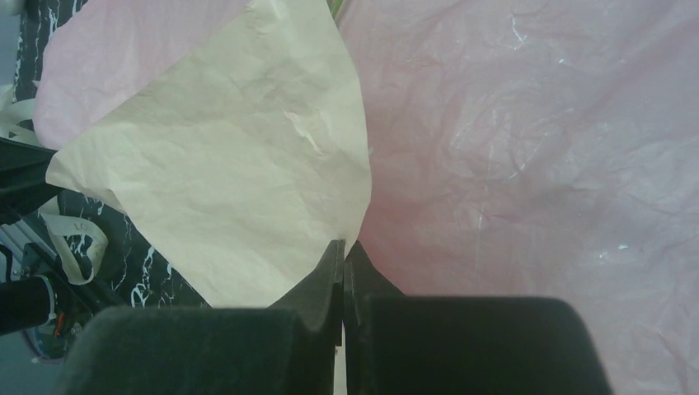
Operator: Would you say pixel (198,378) sits under 1.4 centimetres away from the camera? (Y/N)
Robot: N
Operator: How far away from the viewer does pixel (307,124) sit? Tell me briefly.
Robot: 16.1 centimetres from the camera.
Operator: Depth of pixel (618,18) from the viewer? Tell me briefly.
Robot: Roughly 16.5 centimetres from the viewpoint.
Operator: Pixel (630,183) — depth? Tell me briefly.
Robot: About 16.3 centimetres.
